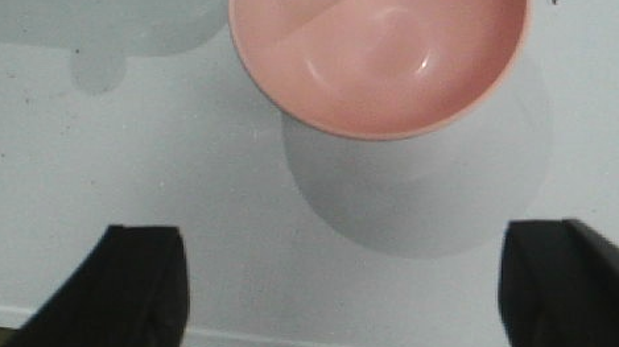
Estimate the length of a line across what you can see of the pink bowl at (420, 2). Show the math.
Physical span ≈ 13.0 cm
Endpoints: (230, 2), (527, 2)
Span in the image = 527 - 230 = 297 px
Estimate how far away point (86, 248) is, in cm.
32.7
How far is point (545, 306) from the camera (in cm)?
8.8
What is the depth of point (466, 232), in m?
0.315
